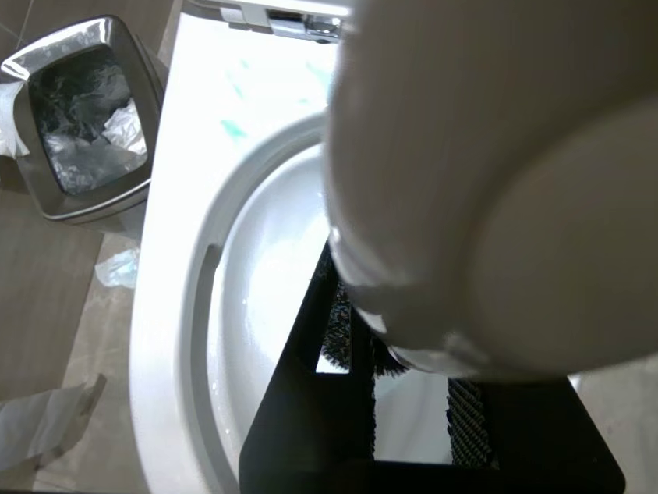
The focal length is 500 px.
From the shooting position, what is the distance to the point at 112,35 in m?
0.596

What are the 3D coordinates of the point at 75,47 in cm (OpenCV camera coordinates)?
(-29.8, -23.4, 60.6)

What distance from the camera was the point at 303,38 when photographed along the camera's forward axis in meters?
0.426

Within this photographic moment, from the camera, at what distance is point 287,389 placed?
8.1 cm

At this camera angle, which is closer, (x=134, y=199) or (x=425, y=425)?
(x=425, y=425)

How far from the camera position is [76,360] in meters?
0.877

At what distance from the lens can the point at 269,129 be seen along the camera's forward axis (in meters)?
0.424

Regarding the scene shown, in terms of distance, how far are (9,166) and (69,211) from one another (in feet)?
0.375

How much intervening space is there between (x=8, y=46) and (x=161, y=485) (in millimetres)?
556

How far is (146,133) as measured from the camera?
22.92 inches

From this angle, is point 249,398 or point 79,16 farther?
point 79,16

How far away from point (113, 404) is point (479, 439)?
2.938ft

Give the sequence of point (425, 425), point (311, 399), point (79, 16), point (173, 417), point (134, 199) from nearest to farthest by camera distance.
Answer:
point (311, 399), point (173, 417), point (425, 425), point (134, 199), point (79, 16)

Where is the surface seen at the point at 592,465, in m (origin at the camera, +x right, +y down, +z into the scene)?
(0.038, 0.031, 0.069)

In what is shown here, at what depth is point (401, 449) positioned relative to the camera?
0.470 metres

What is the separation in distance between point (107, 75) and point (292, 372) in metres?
0.694

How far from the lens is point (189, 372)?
0.428 metres

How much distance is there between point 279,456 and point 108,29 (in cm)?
64.8

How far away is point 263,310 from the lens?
20.89 inches

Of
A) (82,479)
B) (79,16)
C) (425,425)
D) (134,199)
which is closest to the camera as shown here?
(425,425)

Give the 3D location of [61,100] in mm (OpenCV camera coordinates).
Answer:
(-343, -189, 664)

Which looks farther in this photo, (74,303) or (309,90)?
(74,303)

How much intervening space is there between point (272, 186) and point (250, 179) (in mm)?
38
